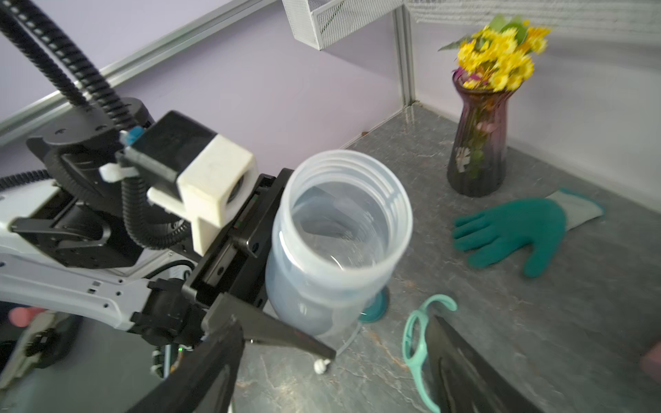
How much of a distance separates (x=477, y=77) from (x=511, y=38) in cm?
5.0

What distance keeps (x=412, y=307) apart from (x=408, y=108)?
22.17 inches

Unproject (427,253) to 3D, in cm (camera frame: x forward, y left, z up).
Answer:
(42.3, -17.4, -9.0)

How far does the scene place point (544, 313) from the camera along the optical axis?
1.046 feet

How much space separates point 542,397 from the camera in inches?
10.74

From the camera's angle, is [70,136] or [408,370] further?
[408,370]

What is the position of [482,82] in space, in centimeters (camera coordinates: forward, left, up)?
(32.1, -20.8, 15.3)

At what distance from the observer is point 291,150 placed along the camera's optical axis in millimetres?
677

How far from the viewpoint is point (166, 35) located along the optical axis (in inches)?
18.31

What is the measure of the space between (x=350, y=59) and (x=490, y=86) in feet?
1.349

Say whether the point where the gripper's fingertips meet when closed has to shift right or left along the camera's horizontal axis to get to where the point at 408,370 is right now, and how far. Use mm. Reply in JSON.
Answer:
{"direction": "right", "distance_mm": 108}

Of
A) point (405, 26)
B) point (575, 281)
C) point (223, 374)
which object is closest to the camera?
point (223, 374)

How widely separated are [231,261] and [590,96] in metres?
0.561

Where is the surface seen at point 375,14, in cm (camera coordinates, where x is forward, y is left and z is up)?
(45.4, -8.4, 34.0)

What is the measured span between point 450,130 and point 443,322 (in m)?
0.621

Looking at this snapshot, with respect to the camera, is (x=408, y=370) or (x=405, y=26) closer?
(x=408, y=370)

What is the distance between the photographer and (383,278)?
0.107 meters

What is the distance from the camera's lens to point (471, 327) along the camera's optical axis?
0.336 meters

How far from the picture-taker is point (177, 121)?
0.108 m

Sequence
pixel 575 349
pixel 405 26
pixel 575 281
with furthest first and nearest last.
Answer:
pixel 405 26 → pixel 575 281 → pixel 575 349

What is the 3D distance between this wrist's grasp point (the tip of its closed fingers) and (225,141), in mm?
93

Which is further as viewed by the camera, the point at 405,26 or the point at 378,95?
the point at 378,95

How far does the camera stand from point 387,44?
65.0 cm

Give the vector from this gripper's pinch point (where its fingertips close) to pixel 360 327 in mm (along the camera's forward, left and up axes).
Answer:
(288, -46, -145)

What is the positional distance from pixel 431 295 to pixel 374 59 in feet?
1.926

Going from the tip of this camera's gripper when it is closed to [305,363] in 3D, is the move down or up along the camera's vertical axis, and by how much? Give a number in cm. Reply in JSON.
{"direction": "down", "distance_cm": 19.6}

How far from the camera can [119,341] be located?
0.525 metres
